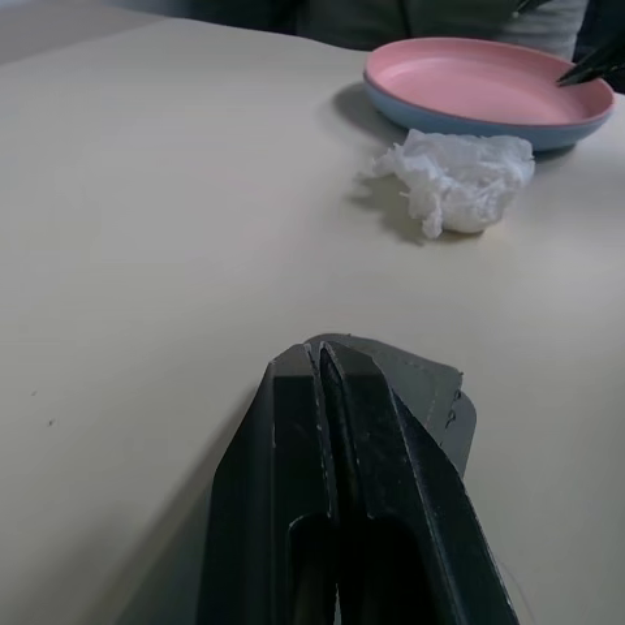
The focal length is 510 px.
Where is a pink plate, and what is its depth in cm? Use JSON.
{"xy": [469, 78], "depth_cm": 44.9}
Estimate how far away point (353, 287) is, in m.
0.22
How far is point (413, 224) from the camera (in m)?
0.27
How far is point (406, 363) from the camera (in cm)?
14.9
